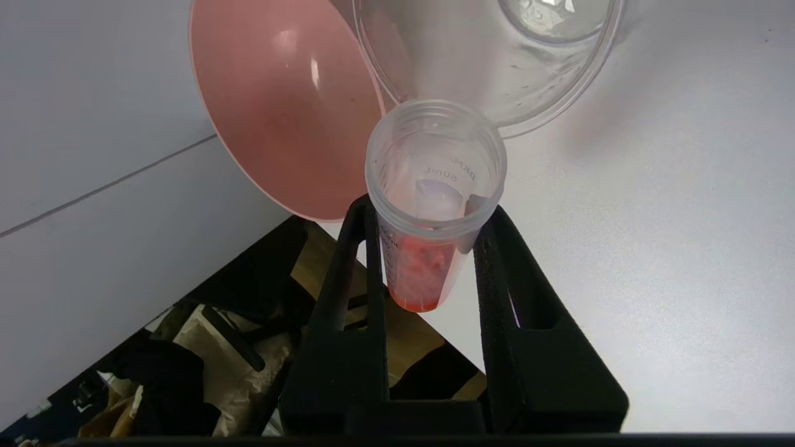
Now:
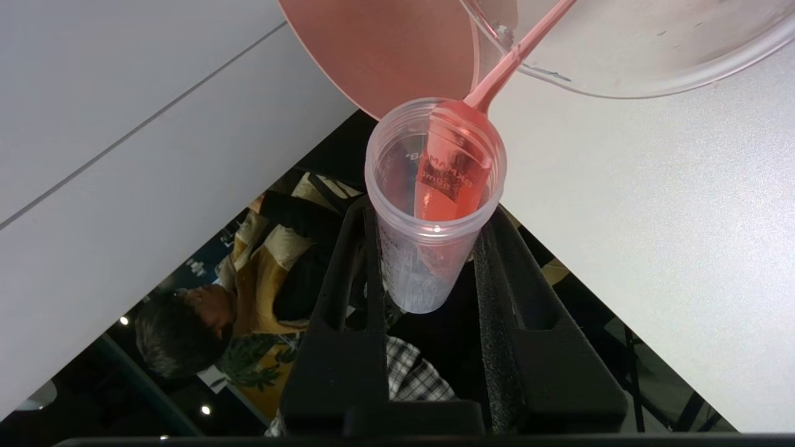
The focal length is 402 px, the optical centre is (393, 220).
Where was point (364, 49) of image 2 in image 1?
[284, 155]
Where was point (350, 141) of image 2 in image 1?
[252, 271]
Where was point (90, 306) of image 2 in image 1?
out of view
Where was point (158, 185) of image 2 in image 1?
[23, 301]
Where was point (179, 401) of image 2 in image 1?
out of view
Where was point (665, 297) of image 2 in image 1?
hidden
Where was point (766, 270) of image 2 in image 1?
[632, 333]
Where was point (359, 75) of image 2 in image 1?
[279, 176]
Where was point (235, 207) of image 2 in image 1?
[113, 336]
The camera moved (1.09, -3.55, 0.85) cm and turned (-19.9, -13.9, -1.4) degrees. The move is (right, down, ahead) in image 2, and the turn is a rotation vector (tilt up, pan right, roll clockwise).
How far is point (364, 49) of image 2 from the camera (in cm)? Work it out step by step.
In image 1: (284, 155)
Lens distortion: small
Corrected for the turn = (284, 155) rotated by (19.9, 13.9, 1.4) degrees = (381, 0)
Disparity in y = 0 - 49 = -49 px
Pixels from centre = 0 - 220 = -220 px
Depth = (focal length * move down - pixels from centre * move ahead) / disparity = (402 * (-3.55) - (-220) * 0.85) / (-49) = (-1427.1 - (-187)) / (-49) = -1240.1 / (-49) = 25.3 cm
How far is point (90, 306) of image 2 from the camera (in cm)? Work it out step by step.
In image 1: out of view, so can't triangulate
Depth by eye: about 49.2 cm
